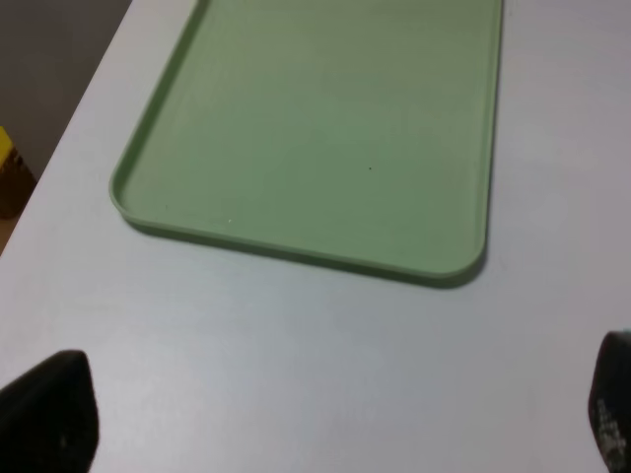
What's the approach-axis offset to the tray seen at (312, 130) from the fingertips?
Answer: About 33.9 centimeters.
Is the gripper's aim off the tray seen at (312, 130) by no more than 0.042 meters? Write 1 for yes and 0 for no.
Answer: 1
